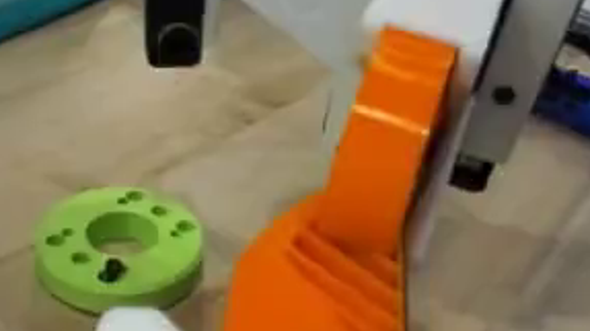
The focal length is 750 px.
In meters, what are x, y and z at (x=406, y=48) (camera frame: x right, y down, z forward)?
(0.026, -0.027, 0.180)

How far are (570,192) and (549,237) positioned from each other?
6.7 centimetres

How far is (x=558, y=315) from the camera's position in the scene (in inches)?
17.10

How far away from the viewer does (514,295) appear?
444 millimetres

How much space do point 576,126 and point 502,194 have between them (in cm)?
13.8

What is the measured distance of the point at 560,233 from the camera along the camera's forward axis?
0.506 metres

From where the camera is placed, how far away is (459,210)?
1.672ft

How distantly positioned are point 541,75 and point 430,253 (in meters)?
0.235

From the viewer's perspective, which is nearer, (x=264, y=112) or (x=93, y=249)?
(x=93, y=249)

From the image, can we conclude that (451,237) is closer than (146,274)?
No

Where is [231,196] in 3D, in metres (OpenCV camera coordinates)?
(-0.041, 0.020, 0.480)

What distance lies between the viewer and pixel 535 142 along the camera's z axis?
0.607m

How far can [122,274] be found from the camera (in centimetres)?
37.4

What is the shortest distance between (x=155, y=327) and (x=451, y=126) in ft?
0.389

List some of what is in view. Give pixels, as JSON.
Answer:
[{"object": "lime-green ring", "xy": [118, 243]}]

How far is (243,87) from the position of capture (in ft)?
1.986

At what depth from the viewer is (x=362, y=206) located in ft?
0.529

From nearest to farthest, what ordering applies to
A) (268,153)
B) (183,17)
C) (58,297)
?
(183,17), (58,297), (268,153)
